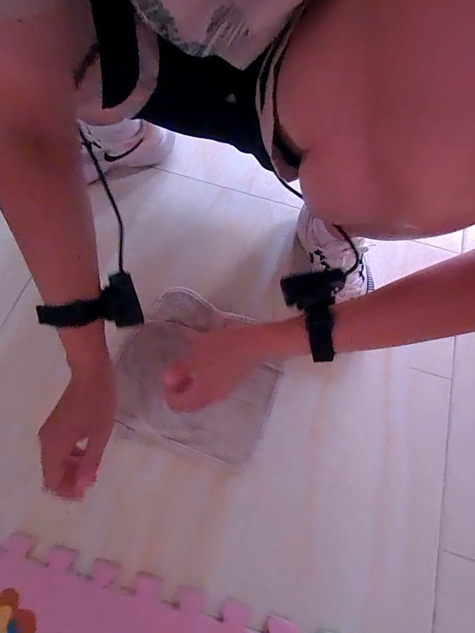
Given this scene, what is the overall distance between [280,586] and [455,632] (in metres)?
0.255

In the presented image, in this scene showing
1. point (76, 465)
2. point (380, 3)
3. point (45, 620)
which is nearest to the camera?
point (380, 3)

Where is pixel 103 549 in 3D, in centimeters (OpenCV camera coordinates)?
(-19.8, 34.2, 44.5)

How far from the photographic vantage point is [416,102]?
13.5cm

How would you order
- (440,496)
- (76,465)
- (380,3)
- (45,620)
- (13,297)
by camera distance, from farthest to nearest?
(13,297), (440,496), (45,620), (76,465), (380,3)

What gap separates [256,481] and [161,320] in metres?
0.313

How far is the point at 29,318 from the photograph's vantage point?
0.547 meters

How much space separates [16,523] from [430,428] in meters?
0.674

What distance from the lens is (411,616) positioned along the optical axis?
0.430 m

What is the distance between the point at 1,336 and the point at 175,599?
1.669 feet

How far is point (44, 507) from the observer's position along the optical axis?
46.0 cm

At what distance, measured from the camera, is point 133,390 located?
1.689 feet

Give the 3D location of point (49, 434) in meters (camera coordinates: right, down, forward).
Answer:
(-0.214, 0.134, 0.342)

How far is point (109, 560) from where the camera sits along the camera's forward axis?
440 mm

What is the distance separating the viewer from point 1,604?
1.367ft

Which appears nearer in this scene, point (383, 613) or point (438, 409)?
point (383, 613)

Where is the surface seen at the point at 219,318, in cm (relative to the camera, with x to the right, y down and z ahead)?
(-3.4, 0.3, 55.5)

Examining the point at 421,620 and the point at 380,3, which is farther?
the point at 421,620

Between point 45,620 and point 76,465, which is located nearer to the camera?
point 76,465

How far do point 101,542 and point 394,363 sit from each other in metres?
0.556

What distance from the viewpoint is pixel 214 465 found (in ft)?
1.554

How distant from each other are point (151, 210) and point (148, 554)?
0.618 m

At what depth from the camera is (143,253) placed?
59.8cm
